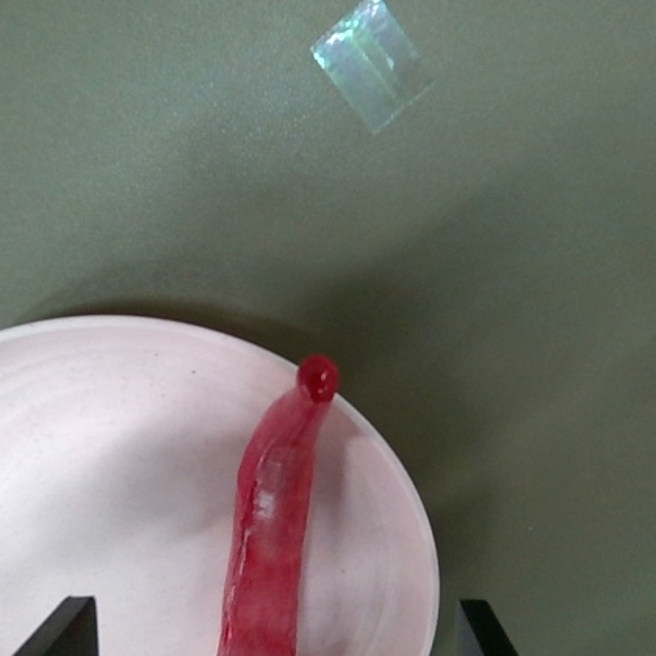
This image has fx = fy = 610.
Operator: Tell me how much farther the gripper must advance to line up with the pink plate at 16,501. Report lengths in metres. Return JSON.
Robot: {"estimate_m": 0.035}
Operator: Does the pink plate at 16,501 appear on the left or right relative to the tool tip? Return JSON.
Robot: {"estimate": "left"}
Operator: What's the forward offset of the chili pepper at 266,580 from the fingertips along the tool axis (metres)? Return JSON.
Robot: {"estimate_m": 0.027}
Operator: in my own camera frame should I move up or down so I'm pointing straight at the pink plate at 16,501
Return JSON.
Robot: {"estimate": "up"}
